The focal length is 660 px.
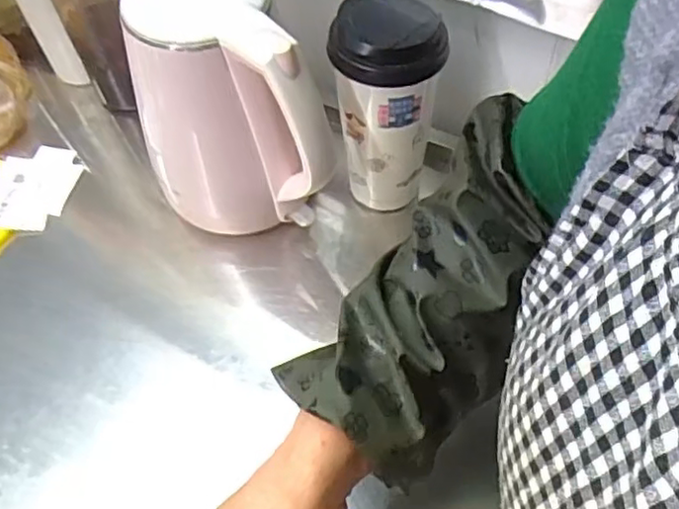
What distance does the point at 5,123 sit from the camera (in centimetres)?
69.6

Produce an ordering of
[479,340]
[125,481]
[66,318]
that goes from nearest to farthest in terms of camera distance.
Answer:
[479,340] < [125,481] < [66,318]

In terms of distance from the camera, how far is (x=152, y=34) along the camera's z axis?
0.473 m

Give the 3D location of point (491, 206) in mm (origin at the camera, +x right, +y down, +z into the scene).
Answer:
(88, -27, 373)

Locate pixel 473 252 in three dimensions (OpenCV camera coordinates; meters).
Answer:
(0.078, 0.000, 0.372)

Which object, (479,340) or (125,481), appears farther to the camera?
(125,481)

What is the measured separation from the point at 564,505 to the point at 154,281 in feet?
1.513

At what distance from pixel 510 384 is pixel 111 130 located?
24.28 inches

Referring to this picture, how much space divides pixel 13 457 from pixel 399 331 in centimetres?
33.6

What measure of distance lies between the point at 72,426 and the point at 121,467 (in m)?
0.051

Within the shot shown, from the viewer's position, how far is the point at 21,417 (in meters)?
0.540

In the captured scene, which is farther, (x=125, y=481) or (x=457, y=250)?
(x=125, y=481)

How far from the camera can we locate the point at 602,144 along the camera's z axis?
8.65 inches

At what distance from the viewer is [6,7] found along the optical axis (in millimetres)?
737

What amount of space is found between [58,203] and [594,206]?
560 millimetres

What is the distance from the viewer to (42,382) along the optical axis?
0.556 metres

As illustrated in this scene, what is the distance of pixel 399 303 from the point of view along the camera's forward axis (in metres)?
0.374

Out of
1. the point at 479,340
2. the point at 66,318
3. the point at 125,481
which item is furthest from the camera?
the point at 66,318

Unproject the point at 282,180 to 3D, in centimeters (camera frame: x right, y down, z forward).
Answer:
(-4.6, -6.2, 57.7)

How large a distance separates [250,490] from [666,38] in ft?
0.889

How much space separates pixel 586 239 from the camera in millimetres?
235

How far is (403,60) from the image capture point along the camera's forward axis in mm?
487
